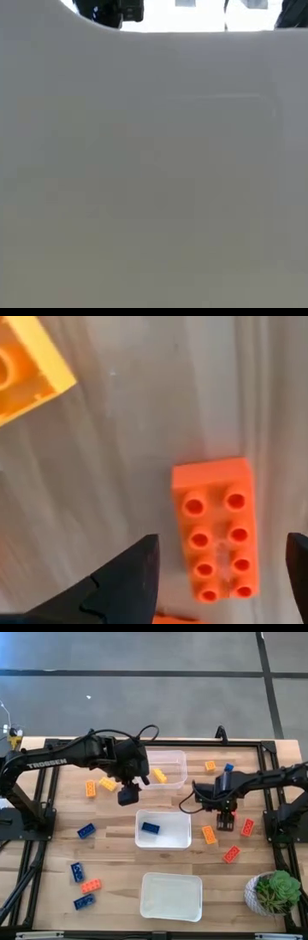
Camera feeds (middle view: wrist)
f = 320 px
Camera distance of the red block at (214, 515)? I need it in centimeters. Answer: ~13.1cm
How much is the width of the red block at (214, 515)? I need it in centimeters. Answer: ~3.1cm
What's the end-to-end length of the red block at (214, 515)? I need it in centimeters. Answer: ~6.5cm
